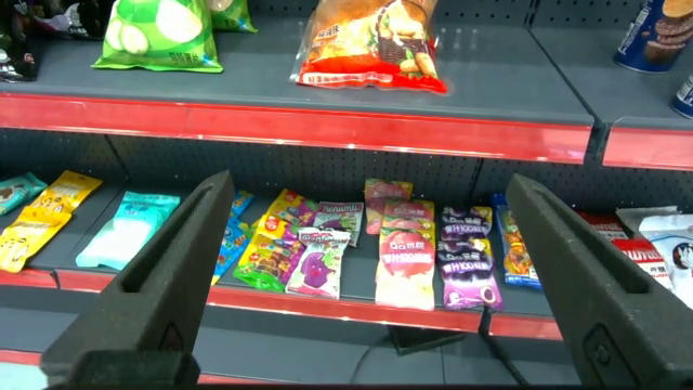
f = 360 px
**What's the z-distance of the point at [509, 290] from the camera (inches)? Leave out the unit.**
27.1

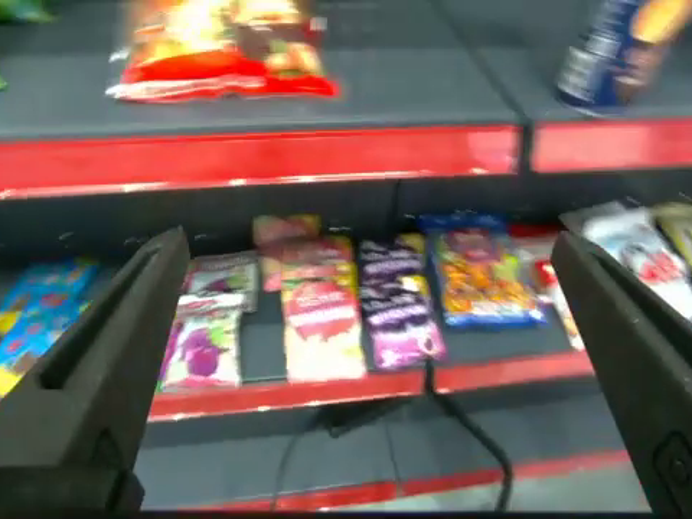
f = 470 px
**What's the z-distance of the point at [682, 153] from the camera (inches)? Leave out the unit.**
17.5

